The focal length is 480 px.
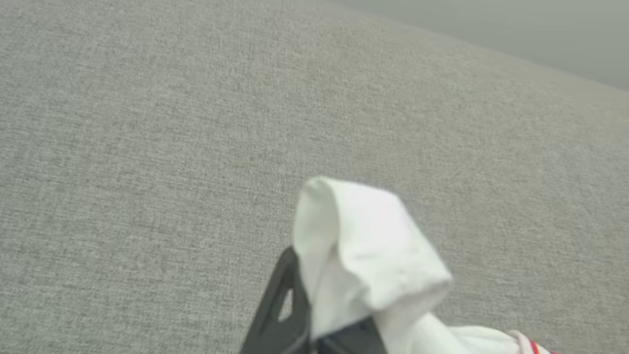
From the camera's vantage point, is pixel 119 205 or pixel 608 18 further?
pixel 608 18

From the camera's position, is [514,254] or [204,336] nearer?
[204,336]

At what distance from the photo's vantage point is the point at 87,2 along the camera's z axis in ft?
0.893

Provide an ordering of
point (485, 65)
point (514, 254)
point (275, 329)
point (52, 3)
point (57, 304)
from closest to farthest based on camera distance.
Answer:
1. point (275, 329)
2. point (57, 304)
3. point (514, 254)
4. point (52, 3)
5. point (485, 65)

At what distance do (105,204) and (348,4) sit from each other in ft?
1.691

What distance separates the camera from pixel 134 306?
0.506 feet

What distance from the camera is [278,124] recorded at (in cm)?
24.0

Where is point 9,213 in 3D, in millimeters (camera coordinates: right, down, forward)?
(-110, 13, 164)

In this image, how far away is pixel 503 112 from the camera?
1.053 feet

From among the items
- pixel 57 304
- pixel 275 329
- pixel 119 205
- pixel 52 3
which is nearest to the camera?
pixel 275 329

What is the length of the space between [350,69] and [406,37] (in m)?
0.096

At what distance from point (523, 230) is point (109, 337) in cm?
19.6

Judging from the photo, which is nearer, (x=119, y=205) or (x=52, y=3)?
(x=119, y=205)

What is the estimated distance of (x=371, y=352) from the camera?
0.238 ft

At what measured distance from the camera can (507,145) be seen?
0.955 ft

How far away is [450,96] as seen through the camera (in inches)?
12.37

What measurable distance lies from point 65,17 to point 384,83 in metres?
0.183

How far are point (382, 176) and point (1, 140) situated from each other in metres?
0.167

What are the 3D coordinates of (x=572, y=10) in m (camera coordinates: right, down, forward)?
(0.325, -0.210, 0.629)

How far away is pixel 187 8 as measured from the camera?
0.986 feet

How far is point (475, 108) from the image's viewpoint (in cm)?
31.3

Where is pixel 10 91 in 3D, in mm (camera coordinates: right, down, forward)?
(-133, -38, 205)

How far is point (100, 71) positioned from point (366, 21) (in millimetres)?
213
